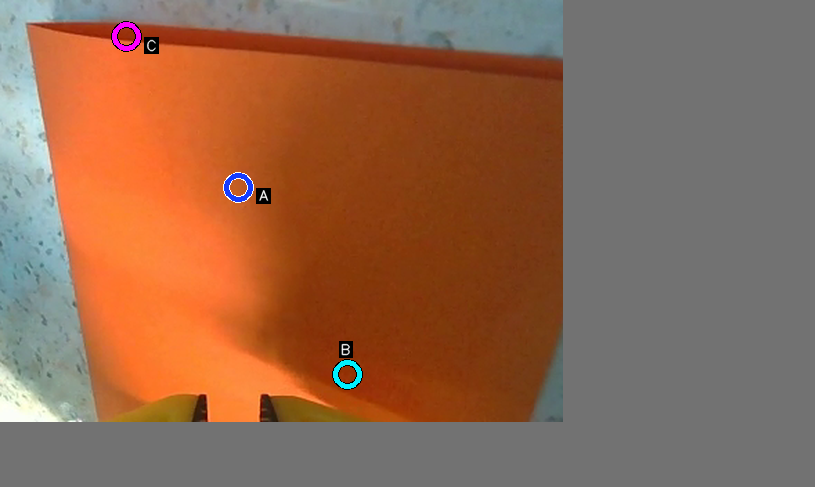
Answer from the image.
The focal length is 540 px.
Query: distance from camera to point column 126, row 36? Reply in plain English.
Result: Point column 126, row 36 sits about 95 mm away.
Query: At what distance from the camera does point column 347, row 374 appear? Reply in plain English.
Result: Estimated at 93 mm.
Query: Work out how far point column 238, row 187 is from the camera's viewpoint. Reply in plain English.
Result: Maybe 91 mm.
